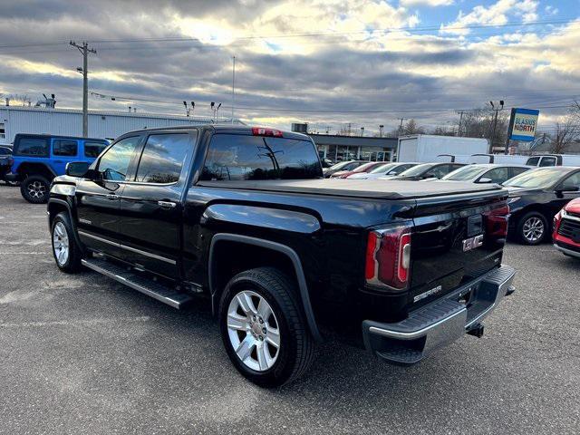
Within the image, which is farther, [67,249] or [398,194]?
[67,249]

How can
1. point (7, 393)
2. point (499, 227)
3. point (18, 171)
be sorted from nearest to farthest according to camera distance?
1. point (7, 393)
2. point (499, 227)
3. point (18, 171)

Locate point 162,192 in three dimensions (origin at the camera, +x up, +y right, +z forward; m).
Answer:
(0.22, -1.13, 3.54)

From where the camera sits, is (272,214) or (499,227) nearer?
(272,214)

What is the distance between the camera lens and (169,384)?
287 centimetres

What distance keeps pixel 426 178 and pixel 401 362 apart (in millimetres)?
12141

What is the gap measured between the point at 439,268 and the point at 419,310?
12.4 inches

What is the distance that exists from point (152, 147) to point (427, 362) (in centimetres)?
317

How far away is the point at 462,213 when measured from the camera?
277cm

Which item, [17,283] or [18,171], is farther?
[18,171]

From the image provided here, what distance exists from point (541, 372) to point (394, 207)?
2.09 meters

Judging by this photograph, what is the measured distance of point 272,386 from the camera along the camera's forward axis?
2791 millimetres

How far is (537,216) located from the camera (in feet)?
25.8

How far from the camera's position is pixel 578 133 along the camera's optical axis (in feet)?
172

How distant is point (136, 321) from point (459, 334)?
9.73 feet

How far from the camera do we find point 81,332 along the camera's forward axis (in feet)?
12.1

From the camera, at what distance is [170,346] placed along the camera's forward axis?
343 cm

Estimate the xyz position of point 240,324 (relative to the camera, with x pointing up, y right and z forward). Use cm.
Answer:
(-80, -37, 297)

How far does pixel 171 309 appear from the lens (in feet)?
14.0

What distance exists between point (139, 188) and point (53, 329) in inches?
60.2

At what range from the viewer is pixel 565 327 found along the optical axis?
4008mm

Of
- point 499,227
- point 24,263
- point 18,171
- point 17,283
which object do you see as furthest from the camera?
point 18,171

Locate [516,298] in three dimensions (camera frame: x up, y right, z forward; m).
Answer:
(-0.98, 2.73, 4.81)
